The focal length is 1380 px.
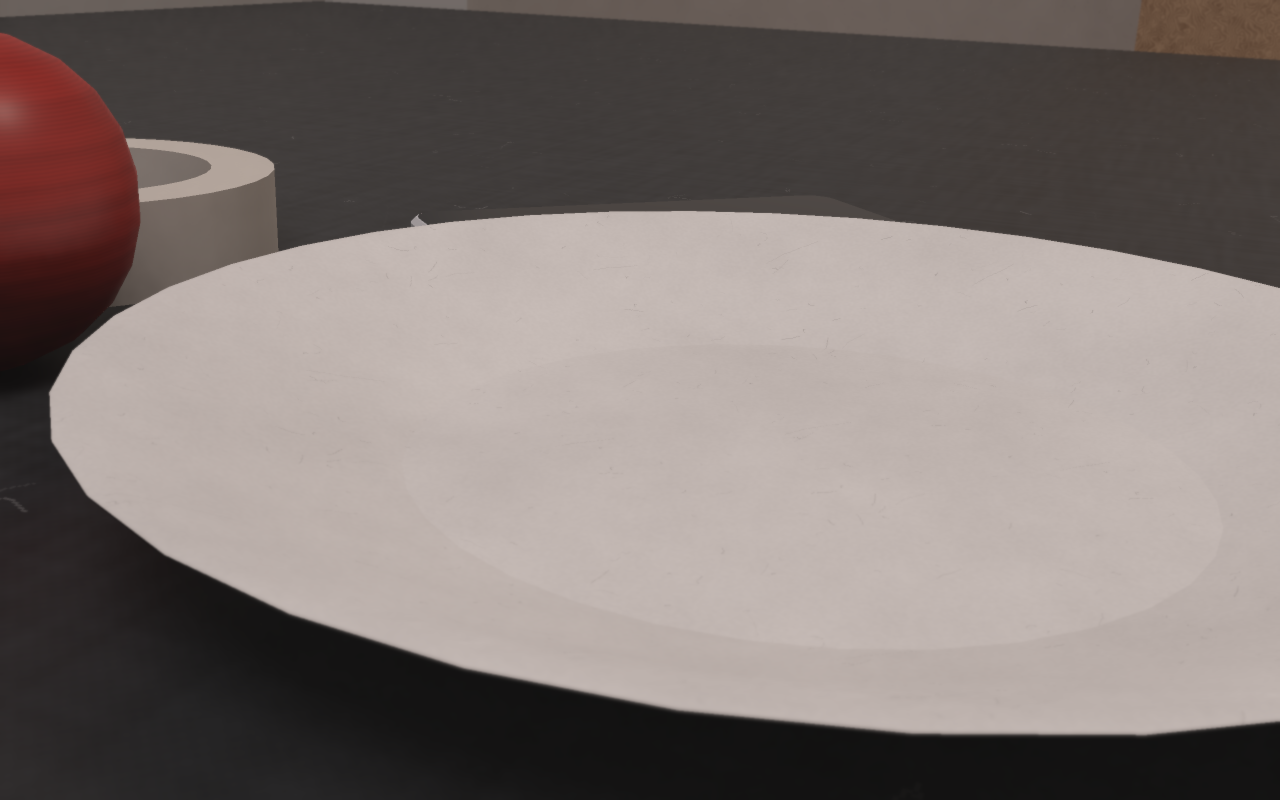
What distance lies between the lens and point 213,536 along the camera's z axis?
0.513 ft

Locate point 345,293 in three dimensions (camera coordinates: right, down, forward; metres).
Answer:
(-0.059, -0.021, 0.276)

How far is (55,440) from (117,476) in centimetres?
1.5

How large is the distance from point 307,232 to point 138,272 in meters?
0.088

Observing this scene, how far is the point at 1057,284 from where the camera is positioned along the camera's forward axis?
0.998ft

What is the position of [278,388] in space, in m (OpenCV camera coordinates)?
(-0.061, -0.002, 0.234)

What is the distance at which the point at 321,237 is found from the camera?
0.402 metres

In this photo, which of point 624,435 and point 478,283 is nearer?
point 624,435

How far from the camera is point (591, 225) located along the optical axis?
32.6 centimetres

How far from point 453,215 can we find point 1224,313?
0.696ft

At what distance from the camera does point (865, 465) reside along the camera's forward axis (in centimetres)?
23.2

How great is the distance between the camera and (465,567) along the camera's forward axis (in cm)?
18.5

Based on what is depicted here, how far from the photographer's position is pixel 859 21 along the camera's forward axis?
380.9 centimetres

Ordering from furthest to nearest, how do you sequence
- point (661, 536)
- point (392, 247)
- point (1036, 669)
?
point (392, 247), point (661, 536), point (1036, 669)

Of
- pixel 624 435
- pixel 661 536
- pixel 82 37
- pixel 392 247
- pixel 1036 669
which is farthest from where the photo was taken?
pixel 82 37

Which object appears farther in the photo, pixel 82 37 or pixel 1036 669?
pixel 82 37

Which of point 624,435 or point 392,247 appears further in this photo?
point 392,247

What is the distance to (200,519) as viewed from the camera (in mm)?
163

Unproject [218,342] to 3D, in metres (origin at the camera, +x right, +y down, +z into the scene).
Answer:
(-0.073, -0.010, 0.238)

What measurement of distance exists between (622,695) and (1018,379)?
178 mm

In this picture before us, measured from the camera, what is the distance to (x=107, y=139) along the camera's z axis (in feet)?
0.860

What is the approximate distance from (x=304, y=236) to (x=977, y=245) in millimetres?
195

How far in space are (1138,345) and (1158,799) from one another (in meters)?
0.147
